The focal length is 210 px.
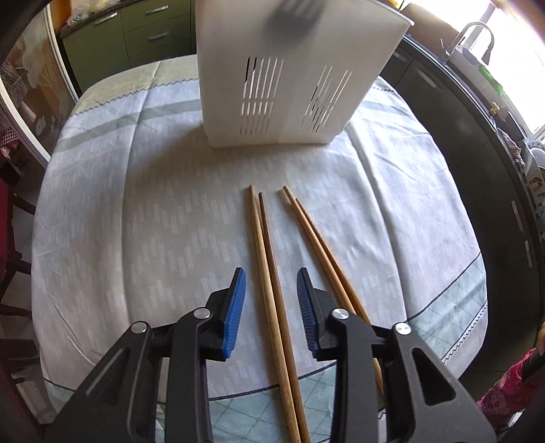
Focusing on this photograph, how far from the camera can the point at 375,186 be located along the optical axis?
0.656 ft

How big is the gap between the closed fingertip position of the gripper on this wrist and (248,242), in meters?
0.038

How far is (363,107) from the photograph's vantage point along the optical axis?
25.3 centimetres

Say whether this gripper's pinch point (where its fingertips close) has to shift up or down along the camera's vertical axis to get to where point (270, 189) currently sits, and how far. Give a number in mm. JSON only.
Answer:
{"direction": "up", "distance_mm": 64}

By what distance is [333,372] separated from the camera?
0.432 feet

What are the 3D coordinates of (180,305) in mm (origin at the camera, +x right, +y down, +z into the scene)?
(-65, 59, 133)

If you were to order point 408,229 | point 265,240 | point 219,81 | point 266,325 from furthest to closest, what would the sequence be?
point 408,229, point 265,240, point 266,325, point 219,81

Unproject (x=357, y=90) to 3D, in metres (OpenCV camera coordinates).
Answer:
(0.070, -0.107, 0.134)

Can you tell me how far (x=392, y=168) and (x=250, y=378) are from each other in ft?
0.849

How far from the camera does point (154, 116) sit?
0.186m

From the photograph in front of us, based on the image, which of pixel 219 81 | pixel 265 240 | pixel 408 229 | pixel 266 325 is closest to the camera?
pixel 219 81

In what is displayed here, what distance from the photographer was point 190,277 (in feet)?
0.464

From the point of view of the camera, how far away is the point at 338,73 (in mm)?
117

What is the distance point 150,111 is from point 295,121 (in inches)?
6.60

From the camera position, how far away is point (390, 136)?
0.241m

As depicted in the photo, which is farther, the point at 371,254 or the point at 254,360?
the point at 371,254

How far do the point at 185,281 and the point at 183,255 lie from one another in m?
0.020

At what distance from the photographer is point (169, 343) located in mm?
63

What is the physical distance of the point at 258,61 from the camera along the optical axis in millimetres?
102

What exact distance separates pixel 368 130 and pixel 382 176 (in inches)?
2.83

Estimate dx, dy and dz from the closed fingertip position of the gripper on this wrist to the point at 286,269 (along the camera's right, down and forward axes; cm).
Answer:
(1.2, 0.0, 2.5)

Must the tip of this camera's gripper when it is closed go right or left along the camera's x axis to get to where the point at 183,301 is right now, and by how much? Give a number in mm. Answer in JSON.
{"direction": "left", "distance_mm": 63}

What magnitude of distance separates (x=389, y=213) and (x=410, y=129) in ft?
0.640

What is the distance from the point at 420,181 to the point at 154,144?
0.319 m

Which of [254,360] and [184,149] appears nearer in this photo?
[254,360]

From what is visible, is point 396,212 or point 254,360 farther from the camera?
point 396,212

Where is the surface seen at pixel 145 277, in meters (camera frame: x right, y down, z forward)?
(-0.095, 0.041, 0.134)
